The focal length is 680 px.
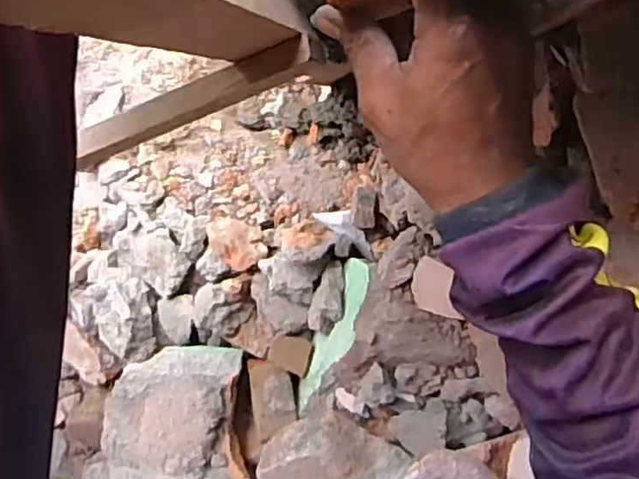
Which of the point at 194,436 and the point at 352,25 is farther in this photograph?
the point at 194,436

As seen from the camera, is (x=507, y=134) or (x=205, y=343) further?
(x=205, y=343)

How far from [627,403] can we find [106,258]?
634 mm

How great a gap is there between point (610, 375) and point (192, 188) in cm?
56.2

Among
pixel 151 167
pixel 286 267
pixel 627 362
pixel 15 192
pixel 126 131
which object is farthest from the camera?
pixel 151 167

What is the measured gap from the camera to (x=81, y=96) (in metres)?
0.81

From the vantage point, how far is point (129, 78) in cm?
80.2

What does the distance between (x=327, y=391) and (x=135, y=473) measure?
0.23 meters

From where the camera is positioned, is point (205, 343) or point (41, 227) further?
point (205, 343)

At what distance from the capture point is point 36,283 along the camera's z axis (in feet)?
0.90

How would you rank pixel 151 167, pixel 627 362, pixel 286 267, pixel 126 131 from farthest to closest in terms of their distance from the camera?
1. pixel 151 167
2. pixel 286 267
3. pixel 126 131
4. pixel 627 362

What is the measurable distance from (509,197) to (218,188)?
0.52m

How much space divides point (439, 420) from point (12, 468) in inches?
17.80

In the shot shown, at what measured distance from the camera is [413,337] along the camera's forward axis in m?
0.63

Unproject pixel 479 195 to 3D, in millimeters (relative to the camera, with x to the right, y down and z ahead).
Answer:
(69, -19, 291)

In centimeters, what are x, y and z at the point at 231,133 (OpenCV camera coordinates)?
(-10.1, -12.5, 78.7)

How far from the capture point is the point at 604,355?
0.31 metres

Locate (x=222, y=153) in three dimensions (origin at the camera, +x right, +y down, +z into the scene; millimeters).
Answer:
(-111, -101, 781)

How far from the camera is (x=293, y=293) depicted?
72.0 cm

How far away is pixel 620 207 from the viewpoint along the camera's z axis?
1.414ft

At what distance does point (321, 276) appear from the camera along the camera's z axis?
714 millimetres

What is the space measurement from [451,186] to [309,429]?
0.44 metres

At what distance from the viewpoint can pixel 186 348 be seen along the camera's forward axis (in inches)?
30.44
